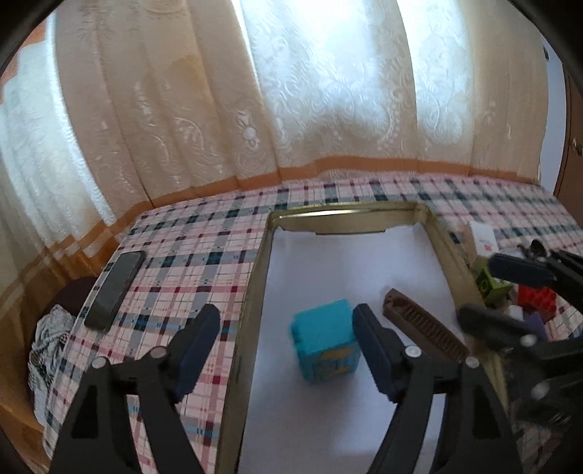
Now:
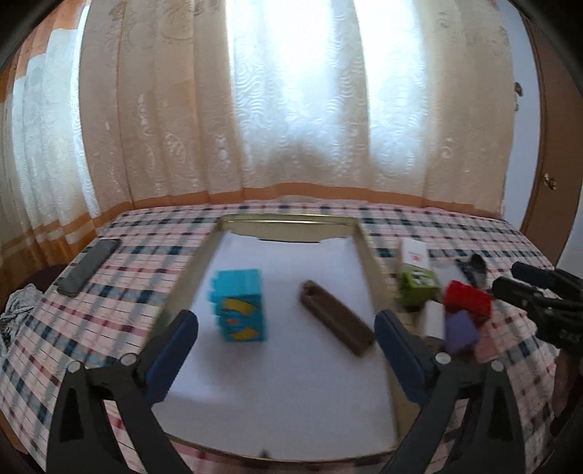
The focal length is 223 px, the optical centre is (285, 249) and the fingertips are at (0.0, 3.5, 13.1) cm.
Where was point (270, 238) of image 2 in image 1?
[328, 231]
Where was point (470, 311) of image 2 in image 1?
[540, 311]
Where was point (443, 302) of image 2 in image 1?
[518, 301]
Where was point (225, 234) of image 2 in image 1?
[276, 233]
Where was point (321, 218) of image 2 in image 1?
[384, 204]
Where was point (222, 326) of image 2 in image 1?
[304, 368]
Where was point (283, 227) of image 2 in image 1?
[342, 218]
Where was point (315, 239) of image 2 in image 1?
[379, 228]
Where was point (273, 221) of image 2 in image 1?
[330, 213]
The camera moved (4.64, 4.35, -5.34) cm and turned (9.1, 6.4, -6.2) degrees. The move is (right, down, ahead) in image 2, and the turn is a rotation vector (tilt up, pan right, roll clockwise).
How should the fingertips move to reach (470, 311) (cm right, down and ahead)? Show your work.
Match in image 1: (540, 311)
Lens distortion: too large to triangulate
Estimated depth: about 17.1 cm
Right of the camera: about 19.9 cm
Down from the camera: about 6.7 cm
From the fingertips = (right, down, depth) - fingertips = (19.9, 6.7, 17.1) - (0.0, 3.5, 13.1) = (19.9, 3.2, 4.0) cm
If I closed now, would that point be between the fingertips? no
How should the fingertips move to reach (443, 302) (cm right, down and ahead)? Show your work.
Match in image 1: (518, 301)
Lens distortion: too large to triangulate
Estimated depth: about 19.5 cm
Right of the camera: about 17.5 cm
Down from the camera: about 5.8 cm
From the fingertips = (right, down, depth) - fingertips = (17.5, 5.8, 19.5) - (0.0, 3.5, 13.1) = (17.5, 2.3, 6.4) cm
If I closed now, would that point be between the fingertips? no
